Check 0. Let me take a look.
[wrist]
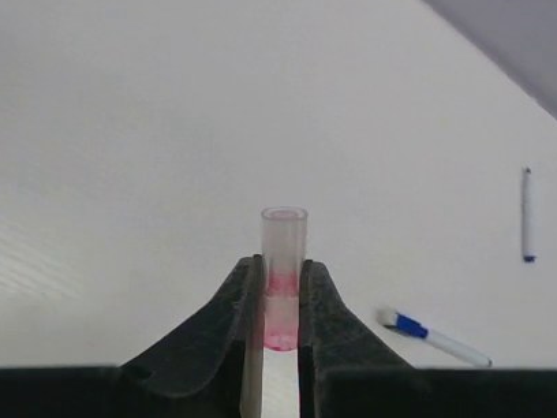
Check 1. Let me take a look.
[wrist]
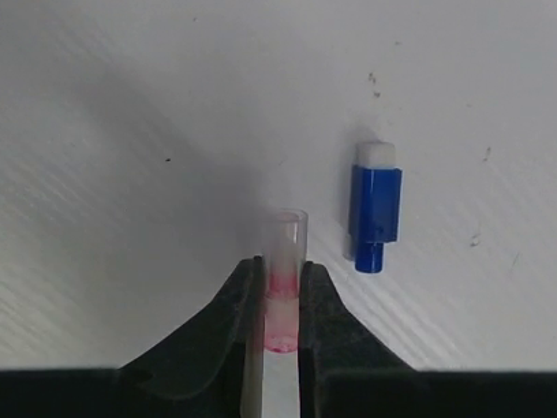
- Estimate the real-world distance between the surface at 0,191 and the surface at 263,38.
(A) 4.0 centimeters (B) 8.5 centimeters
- (B)
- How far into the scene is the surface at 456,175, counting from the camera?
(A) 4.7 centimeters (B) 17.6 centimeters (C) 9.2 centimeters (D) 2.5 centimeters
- (B)
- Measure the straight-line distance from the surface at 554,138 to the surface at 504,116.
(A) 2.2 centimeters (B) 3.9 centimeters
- (A)
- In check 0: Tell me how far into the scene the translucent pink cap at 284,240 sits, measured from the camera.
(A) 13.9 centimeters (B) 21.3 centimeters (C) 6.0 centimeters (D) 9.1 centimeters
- (A)
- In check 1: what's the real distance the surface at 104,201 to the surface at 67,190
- 1.0 centimeters.
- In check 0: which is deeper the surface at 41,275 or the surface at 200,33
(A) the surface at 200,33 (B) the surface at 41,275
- (A)
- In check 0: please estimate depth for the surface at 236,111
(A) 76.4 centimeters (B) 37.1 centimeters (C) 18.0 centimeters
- (B)
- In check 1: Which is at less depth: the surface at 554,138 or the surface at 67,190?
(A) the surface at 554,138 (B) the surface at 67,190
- (B)
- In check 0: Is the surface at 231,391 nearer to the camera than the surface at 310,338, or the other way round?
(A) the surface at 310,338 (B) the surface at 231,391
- (B)
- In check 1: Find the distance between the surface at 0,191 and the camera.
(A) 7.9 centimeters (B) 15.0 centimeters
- (B)
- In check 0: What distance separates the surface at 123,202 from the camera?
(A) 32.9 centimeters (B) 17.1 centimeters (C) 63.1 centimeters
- (A)
